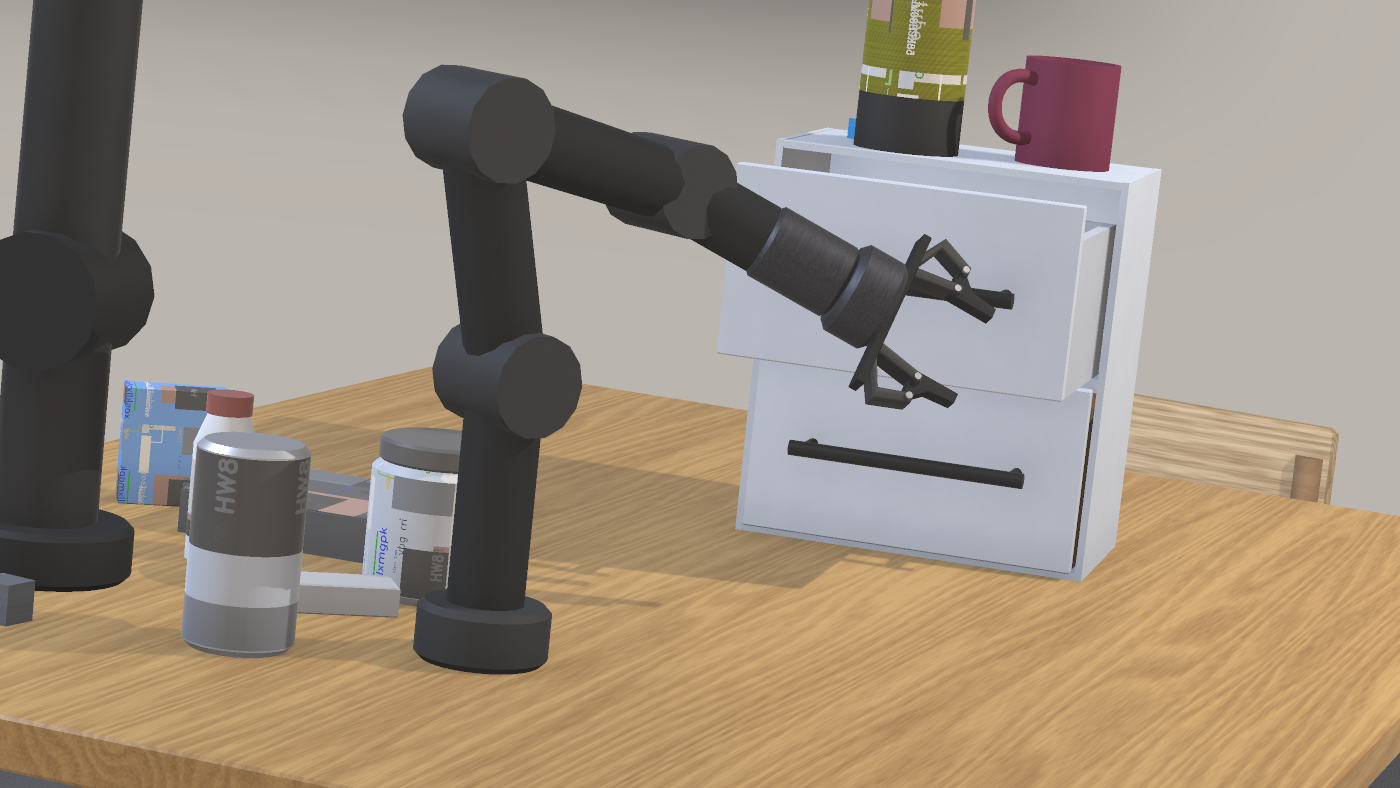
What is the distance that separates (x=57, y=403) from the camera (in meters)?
2.25

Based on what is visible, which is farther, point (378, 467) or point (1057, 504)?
point (1057, 504)

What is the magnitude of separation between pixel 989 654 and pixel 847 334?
0.22m

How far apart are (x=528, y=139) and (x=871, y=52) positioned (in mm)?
589

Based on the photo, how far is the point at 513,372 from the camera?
2124 millimetres

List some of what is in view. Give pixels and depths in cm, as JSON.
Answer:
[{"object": "can", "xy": [245, 544], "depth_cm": 211.6}, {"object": "mug", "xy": [1061, 112], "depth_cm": 263.4}]

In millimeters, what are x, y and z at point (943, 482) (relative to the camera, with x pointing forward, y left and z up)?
(2624, -173, -63)

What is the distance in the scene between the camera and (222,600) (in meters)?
2.12

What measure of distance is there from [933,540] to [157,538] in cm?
56.0

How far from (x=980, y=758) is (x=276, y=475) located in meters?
0.43

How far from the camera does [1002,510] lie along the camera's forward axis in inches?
102.96

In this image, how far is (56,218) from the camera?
2.23 metres

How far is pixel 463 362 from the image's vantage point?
2.15 meters

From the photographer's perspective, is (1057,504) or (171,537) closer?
(171,537)

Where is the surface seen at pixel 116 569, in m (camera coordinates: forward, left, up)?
(2.272, 0.359, -0.108)

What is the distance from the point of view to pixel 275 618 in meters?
2.13

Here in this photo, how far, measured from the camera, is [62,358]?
2226mm

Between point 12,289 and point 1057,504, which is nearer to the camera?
point 12,289
